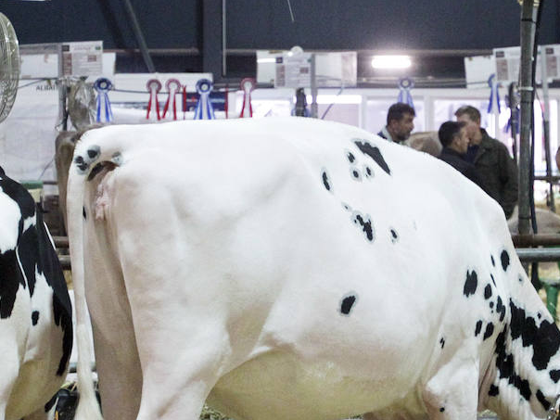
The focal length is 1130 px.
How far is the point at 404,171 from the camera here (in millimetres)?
3918

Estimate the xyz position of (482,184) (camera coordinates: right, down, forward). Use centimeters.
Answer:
(155, -19, 852)

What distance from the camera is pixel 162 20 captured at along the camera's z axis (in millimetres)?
19568

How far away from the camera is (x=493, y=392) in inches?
166

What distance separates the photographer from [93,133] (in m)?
3.40

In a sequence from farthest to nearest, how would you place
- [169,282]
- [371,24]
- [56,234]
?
[371,24], [56,234], [169,282]

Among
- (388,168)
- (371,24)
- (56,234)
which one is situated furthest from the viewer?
(371,24)

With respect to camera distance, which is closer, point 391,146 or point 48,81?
point 391,146

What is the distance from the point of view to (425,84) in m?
17.6

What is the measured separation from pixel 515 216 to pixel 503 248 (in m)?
5.30

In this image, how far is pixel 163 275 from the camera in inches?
128

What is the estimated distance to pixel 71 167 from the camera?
3.42 metres

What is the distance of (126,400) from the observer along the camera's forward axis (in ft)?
11.6

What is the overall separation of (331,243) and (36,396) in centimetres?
113

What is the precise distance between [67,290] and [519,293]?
1.65m

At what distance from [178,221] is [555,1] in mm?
17010

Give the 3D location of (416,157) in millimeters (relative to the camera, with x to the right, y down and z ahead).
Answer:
(492, -190, 4035)

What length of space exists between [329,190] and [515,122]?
25.2 ft

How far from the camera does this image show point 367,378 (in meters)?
3.59

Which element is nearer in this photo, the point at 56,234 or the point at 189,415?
the point at 189,415

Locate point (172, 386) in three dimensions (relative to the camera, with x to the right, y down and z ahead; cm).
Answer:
(-31, 51, 325)

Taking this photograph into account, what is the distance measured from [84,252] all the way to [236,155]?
543mm
